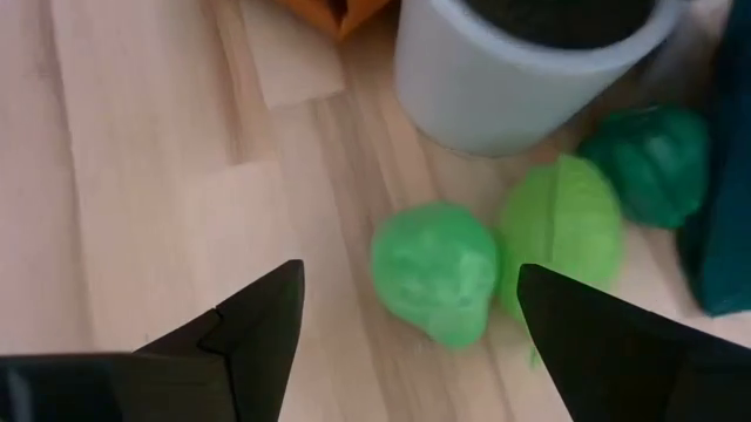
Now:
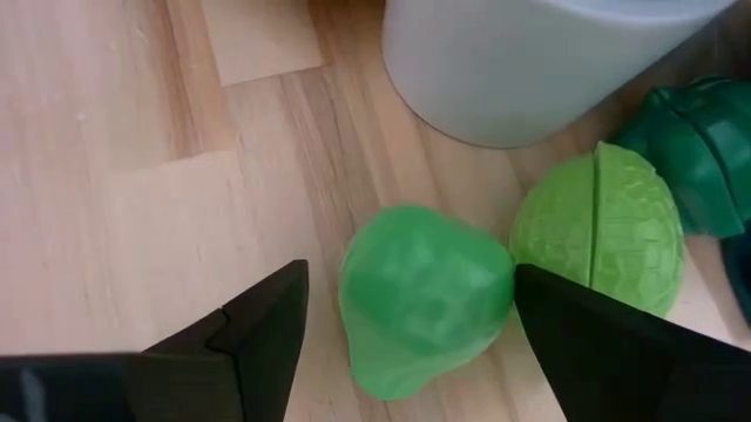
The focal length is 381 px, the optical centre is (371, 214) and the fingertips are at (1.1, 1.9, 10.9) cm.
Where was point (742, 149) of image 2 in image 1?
[672, 161]
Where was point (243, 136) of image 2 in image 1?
[283, 149]
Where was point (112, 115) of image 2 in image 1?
[182, 131]
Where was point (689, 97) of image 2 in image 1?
[635, 119]
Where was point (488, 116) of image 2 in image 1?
[476, 134]
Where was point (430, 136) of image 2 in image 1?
[431, 148]
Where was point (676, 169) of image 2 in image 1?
[625, 174]
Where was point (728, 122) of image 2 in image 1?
[663, 139]
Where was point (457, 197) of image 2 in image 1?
[453, 198]
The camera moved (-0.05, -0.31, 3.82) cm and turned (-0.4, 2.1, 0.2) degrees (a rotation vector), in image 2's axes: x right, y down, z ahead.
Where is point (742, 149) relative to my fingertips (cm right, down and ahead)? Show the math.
In image 1: (672, 161)
Lens distortion: small
With the camera's turn undone = (672, 161) rotated by (0.4, -2.1, -0.2) degrees = (650, 159)
Disparity in x = 650 - 742 = -92 px
Pixels from centre = 650 - 371 = 279 px
Depth = (focal length * move right - pixels from centre * move ahead) / disparity = (381 * (-0.05) - 279 * 3.82) / (-92) = (-19.05 - 1065.78) / (-92) = -1084.83 / (-92) = 11.8 cm
Right of the camera = (x - centre x) * depth / focal length = (742 - 371) * 11.8 / 381 = 11.5 cm
Down from the camera = (y - centre y) * depth / focal length = (149 - 214) * 11.8 / 381 = -2.0 cm
Offset = (right, down, depth) - fingertips = (11.5, -2.0, 11.8) - (1.1, 1.9, 10.9) = (10.4, -3.9, 0.9) cm
Is that point where the fingertips would close? no
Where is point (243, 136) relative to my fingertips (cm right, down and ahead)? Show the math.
In image 1: (283, 149)
Lens distortion: small
With the camera's turn undone = (283, 149) rotated by (0.4, -2.1, -0.2) degrees = (268, 146)
Disparity in x = 268 - 243 = 25 px
Pixels from centre = 268 - 371 = -103 px
Depth = (focal length * move right - pixels from centre * move ahead) / disparity = (381 * (-0.05) - (-103) * 3.82) / 25 = (-19.05 - (-393.46)) / 25 = 374.41 / 25 = 15.0 cm
Right of the camera = (x - centre x) * depth / focal length = (243 - 371) * 15.0 / 381 = -5.0 cm
Down from the camera = (y - centre y) * depth / focal length = (136 - 214) * 15.0 / 381 = -3.1 cm
Offset = (right, down, depth) - fingertips = (-5.0, -3.1, 15.0) - (1.1, 1.9, 10.9) = (-6.1, -5.0, 4.1) cm
Is that point where the fingertips would close? no
